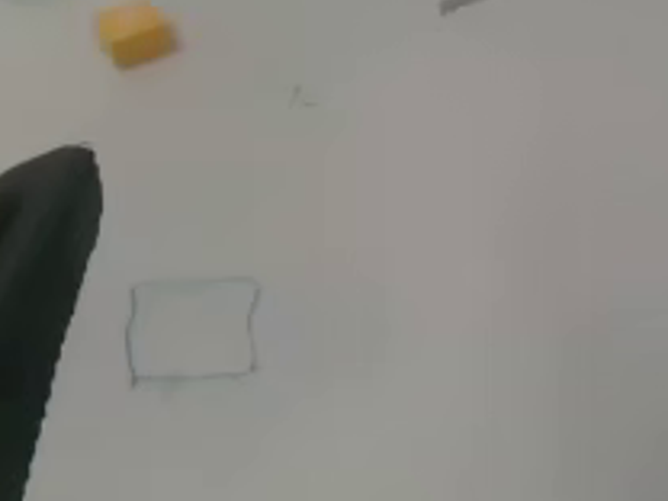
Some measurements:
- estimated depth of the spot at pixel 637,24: 505 millimeters
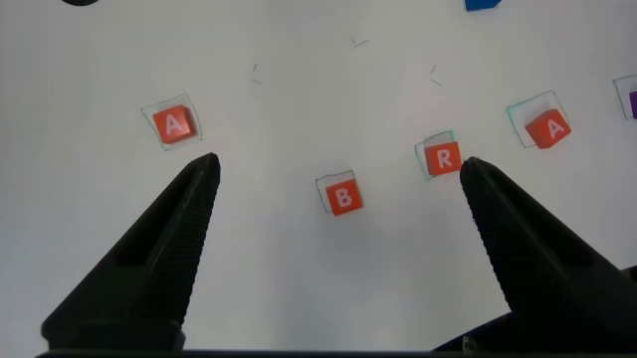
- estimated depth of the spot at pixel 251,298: 329 millimeters
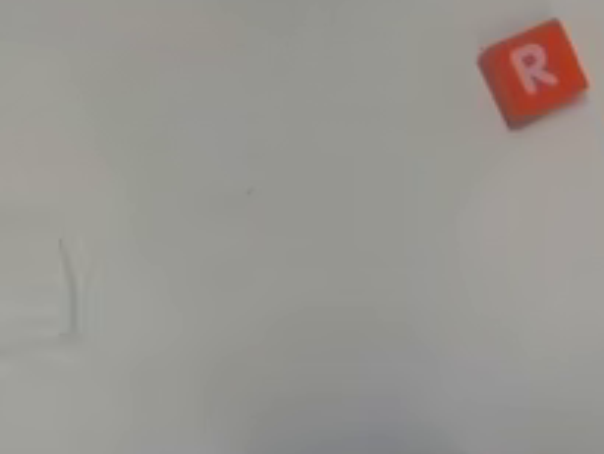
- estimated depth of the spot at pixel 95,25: 375 millimeters
